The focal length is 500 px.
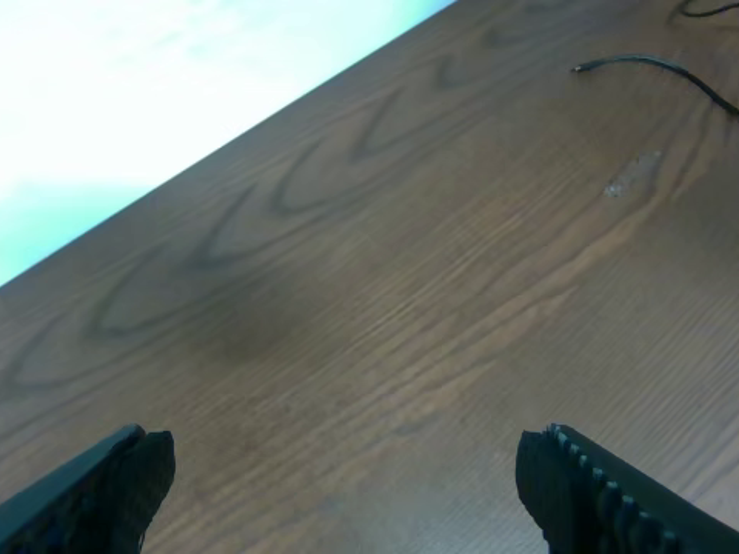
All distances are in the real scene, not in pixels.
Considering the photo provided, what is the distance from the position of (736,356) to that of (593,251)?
141mm

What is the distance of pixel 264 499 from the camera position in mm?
381

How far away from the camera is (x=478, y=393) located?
416mm

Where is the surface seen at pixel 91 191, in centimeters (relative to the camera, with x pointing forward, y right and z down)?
(46.4, -26.6, -8.2)

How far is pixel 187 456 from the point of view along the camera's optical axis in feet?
1.30

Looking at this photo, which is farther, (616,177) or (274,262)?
(616,177)

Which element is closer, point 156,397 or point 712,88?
point 156,397

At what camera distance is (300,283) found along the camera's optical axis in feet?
1.52

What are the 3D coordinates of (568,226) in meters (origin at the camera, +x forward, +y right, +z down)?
(0.485, 0.189, -0.048)

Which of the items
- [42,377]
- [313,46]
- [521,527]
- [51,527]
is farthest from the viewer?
[313,46]

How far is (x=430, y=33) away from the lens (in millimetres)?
610

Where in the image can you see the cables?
(713, 93)

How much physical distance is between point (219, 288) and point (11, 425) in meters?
0.21

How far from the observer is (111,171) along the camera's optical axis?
1.522 feet

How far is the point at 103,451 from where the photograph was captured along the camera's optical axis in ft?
0.25

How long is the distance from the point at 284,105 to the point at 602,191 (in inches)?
13.71

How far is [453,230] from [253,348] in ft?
0.71

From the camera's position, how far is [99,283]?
1.529ft
